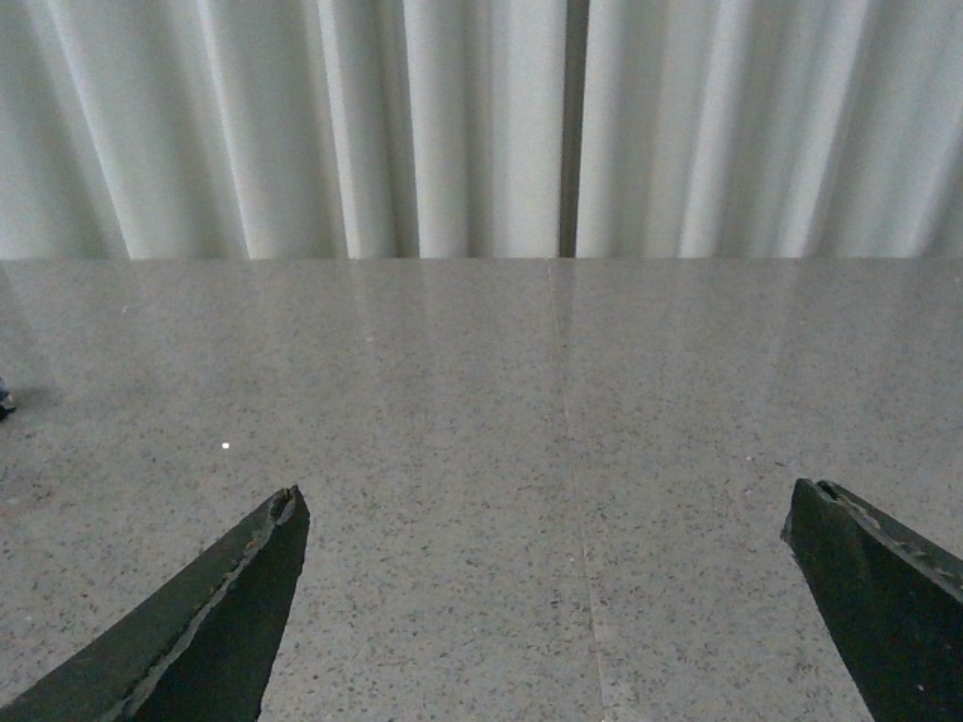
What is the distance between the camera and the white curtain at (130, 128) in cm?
It's 63.4cm away.
